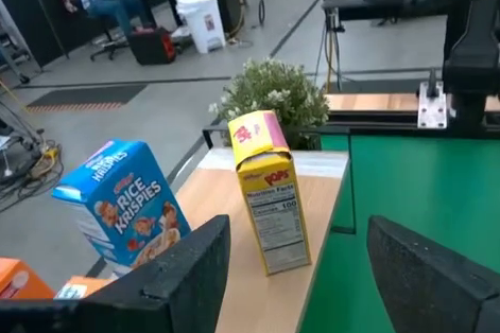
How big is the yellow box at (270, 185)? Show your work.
Actual span ≈ 13.6 cm
Edge pixels: (251, 114), (292, 267)
Span in the image = √((292 − 251)² + (267 − 114)²) = 158 px
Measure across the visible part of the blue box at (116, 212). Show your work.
Actual span ≈ 7.9 cm
Edge pixels: (86, 236), (163, 176)
Span in the image = √((163 − 86)² + (236 − 176)²) = 98 px
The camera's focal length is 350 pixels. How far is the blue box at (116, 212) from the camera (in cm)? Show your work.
Distance from the camera = focal length × actual span / span in the image = 350 × 7.9 / 98 = 28.2 cm
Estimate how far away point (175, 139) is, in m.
2.530
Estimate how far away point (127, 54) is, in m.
4.450
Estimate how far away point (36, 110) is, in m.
3.524
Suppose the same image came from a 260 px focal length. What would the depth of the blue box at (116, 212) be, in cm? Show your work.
Distance from the camera = focal length × actual span / span in the image = 260 × 7.9 / 98 = 21.0 cm
